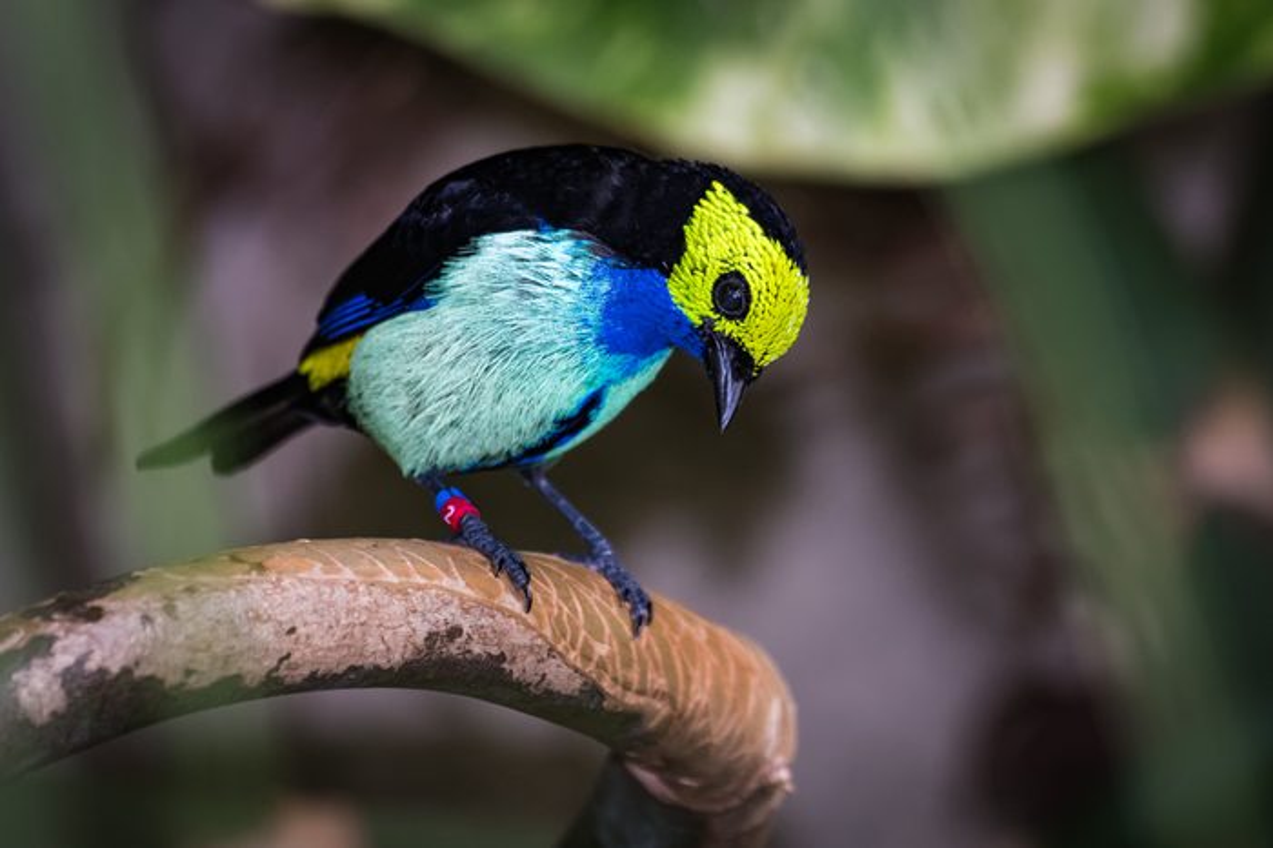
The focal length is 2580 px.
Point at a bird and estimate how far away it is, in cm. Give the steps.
Pixel: (530, 330)
Opposite edges: (142, 466), (791, 226)
Apparent size = sqrt((791 - 142)^2 + (466 - 226)^2) = 692 px
True size: about 12.8 cm
Depth = focal length * true size / apparent size = 2580 * 12.8 / 692 = 47.7 cm
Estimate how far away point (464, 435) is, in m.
0.486
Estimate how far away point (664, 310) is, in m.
0.460
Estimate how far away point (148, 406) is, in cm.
32.5
